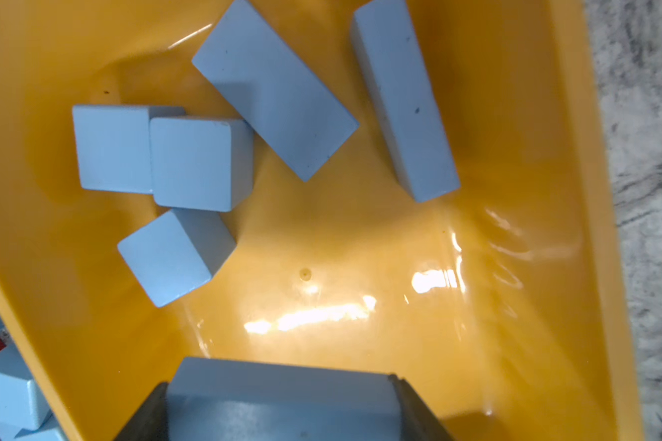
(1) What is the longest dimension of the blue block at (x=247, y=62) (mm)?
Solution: 60 mm
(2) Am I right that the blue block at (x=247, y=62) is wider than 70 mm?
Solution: nope
